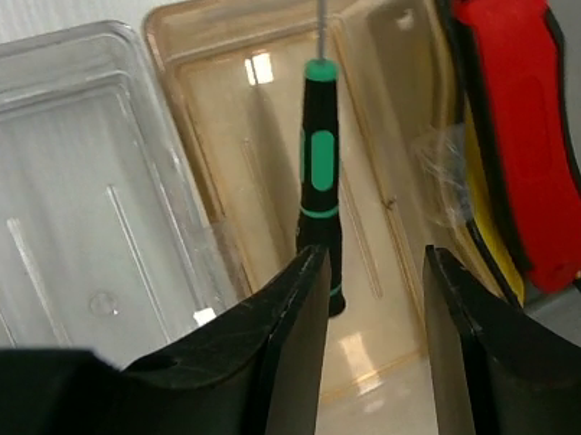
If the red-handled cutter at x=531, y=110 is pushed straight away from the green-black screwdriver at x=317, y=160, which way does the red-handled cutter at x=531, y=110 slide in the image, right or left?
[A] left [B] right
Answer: [B]
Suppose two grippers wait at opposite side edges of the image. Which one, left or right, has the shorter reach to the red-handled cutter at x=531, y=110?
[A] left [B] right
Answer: [B]
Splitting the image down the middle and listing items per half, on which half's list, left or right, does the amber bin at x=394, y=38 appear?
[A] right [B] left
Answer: [A]
